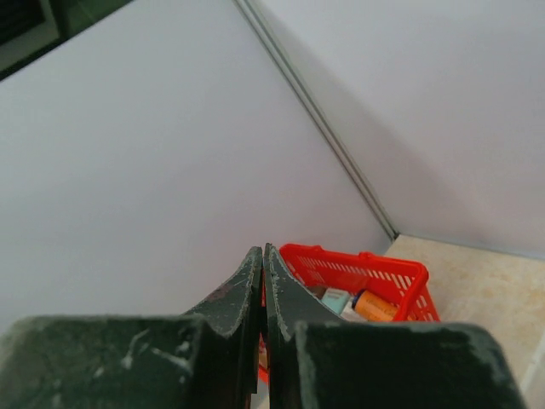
camera-to-spot at pixel (220, 158) distance: 0.834 m
the spot at pixel (419, 253) distance to camera: 0.943 m
the spot at pixel (172, 69) vs the spot at pixel (235, 328) farther: the spot at pixel (172, 69)
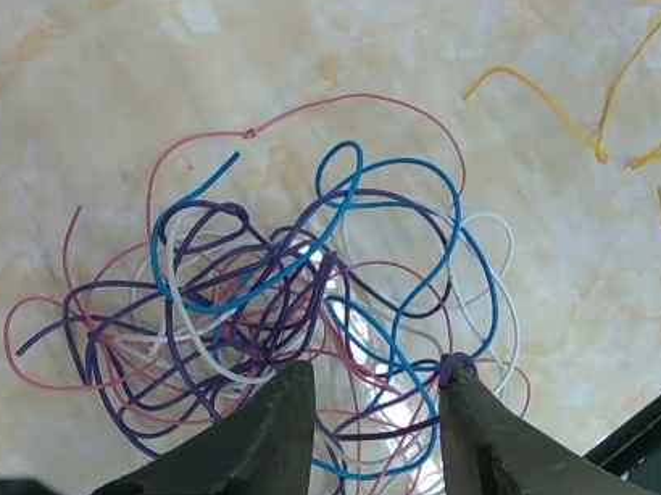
camera-to-spot at pixel (603, 455) distance: 0.288 m
the spot at pixel (23, 391) distance to camera: 0.214 m
the spot at pixel (507, 73) vs the spot at pixel (137, 400) farther: the spot at pixel (507, 73)
